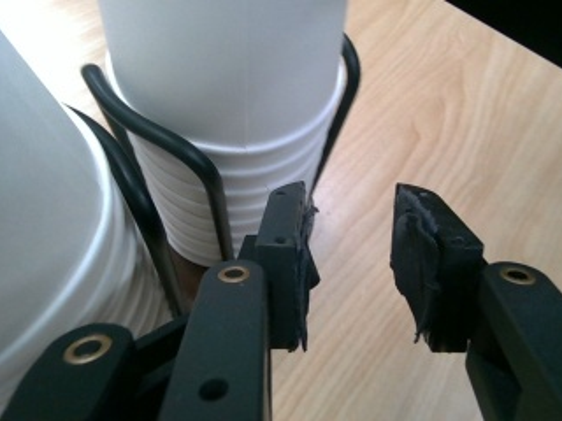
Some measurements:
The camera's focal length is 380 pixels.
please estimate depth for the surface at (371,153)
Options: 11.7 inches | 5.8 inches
11.7 inches
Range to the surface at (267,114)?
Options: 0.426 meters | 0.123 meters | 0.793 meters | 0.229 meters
0.123 meters
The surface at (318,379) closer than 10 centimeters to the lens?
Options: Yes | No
No
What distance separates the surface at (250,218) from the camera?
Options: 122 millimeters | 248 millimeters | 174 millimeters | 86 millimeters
174 millimeters
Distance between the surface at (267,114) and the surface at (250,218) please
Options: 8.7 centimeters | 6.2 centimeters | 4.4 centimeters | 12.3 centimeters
6.2 centimeters
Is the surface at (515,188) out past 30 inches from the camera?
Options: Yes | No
No
